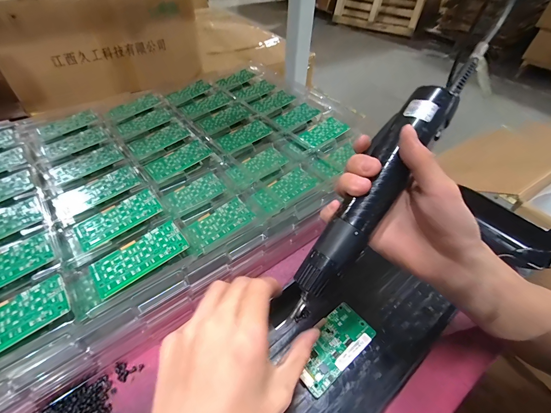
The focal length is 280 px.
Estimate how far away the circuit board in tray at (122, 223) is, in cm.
34.1
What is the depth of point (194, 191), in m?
0.392
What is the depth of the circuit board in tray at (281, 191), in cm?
40.8
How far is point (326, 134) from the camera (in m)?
0.495
